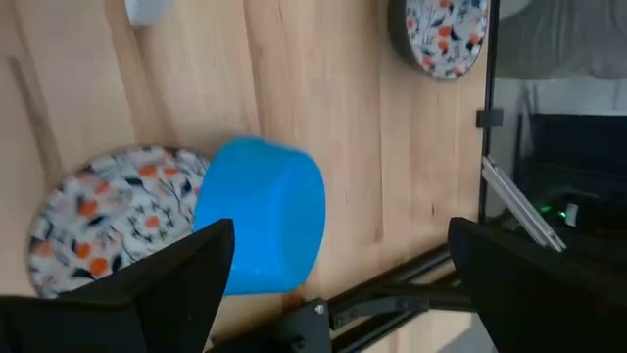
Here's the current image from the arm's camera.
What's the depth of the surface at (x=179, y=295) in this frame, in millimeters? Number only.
71

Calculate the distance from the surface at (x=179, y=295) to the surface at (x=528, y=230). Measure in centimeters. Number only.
48.2

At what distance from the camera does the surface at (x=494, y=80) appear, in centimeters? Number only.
44.1

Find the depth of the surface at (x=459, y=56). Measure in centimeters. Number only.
32.6

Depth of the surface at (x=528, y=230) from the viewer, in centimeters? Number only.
42.8

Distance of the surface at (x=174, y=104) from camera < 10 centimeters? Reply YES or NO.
NO.

